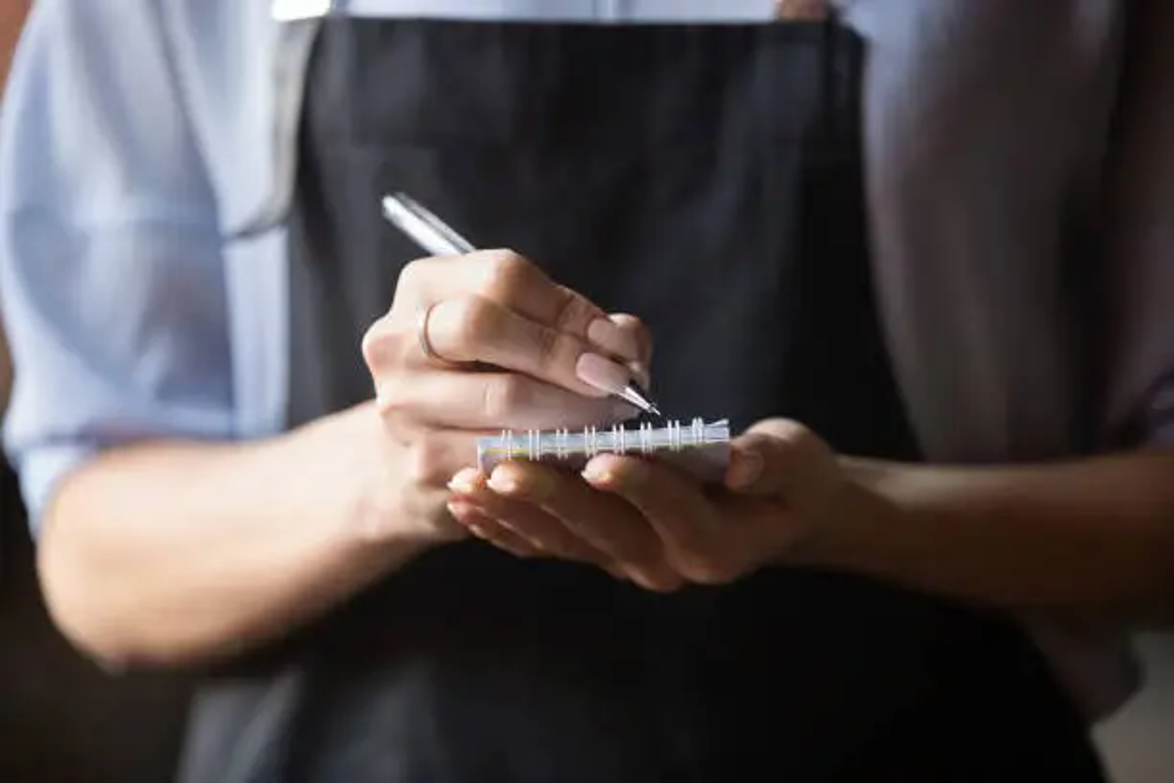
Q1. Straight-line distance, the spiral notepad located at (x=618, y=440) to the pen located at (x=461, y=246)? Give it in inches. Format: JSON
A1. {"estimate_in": 4.6}

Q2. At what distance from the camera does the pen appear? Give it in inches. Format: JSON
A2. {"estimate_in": 30.0}

